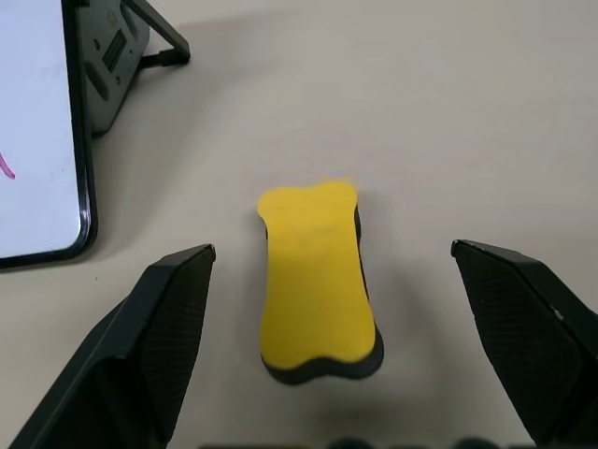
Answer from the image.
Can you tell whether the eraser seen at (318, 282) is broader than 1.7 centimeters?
Yes
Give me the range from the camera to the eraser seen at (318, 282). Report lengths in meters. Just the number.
0.111
